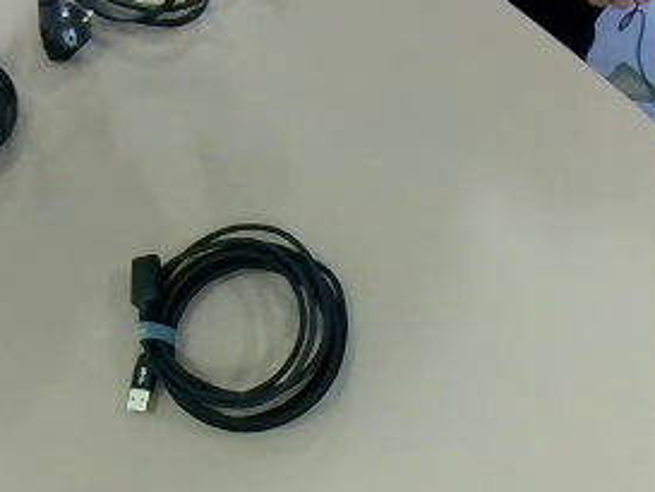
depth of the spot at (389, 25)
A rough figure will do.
639 millimetres.
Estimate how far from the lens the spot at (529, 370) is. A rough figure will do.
537 millimetres.
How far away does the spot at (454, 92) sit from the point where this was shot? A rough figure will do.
619 millimetres.
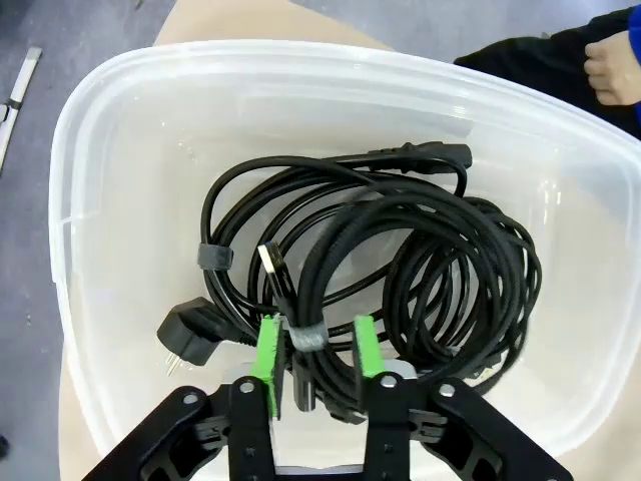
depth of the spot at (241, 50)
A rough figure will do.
112 millimetres.
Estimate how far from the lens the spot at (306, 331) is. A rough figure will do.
155 millimetres.
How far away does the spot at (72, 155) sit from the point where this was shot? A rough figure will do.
115 millimetres.
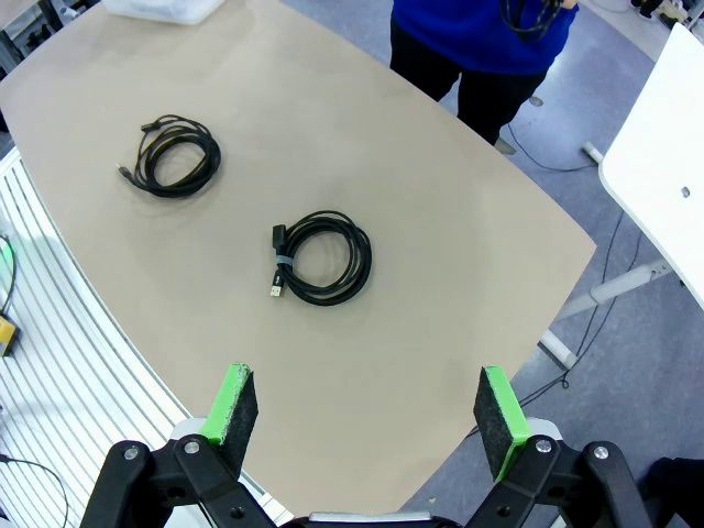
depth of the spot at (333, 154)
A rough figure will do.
581 millimetres.
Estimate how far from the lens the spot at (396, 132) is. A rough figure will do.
602 millimetres.
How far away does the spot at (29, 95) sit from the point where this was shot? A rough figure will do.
591 millimetres.
